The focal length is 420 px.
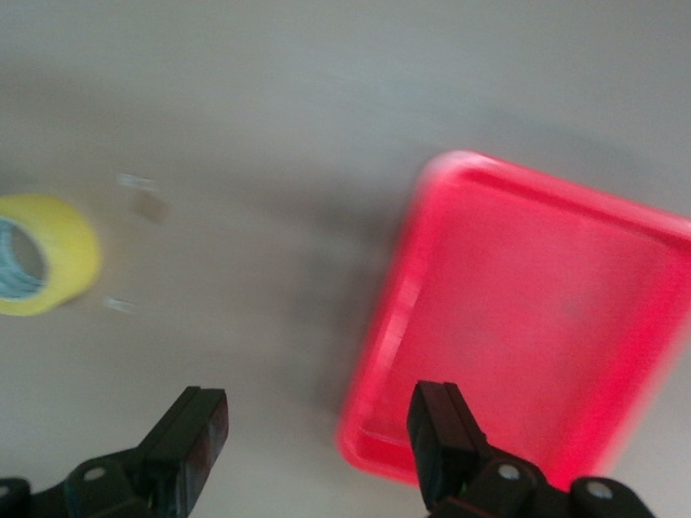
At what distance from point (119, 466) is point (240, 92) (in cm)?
33.3

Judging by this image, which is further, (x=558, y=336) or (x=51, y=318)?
(x=51, y=318)

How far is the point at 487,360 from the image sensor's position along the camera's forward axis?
419 millimetres

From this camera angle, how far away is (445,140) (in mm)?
366

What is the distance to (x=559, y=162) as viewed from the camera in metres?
0.366

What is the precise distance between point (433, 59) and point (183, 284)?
1.029 feet

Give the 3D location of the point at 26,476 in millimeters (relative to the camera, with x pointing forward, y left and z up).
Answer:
(493, 382, -257)

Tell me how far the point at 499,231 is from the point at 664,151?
153 millimetres

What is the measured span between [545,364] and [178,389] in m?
0.385

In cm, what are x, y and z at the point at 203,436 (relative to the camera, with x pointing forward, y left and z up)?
(12.8, 4.5, -5.4)

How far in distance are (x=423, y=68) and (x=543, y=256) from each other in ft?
0.661

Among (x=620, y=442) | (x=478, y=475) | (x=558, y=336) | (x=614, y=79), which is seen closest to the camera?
(x=478, y=475)

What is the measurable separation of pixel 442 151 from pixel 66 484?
0.344 m

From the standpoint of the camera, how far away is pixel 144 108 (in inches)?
14.74

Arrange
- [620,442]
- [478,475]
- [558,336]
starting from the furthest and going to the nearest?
[620,442], [558,336], [478,475]

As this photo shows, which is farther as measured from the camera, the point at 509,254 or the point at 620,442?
the point at 620,442

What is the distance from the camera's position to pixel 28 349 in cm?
44.9

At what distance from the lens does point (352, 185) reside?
0.381m

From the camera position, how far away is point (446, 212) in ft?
1.253

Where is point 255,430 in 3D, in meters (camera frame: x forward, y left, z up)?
(0.458, 0.102, -0.187)

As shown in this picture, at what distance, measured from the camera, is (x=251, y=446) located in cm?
46.4

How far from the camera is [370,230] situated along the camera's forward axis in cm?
39.1

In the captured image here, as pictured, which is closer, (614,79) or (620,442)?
(614,79)
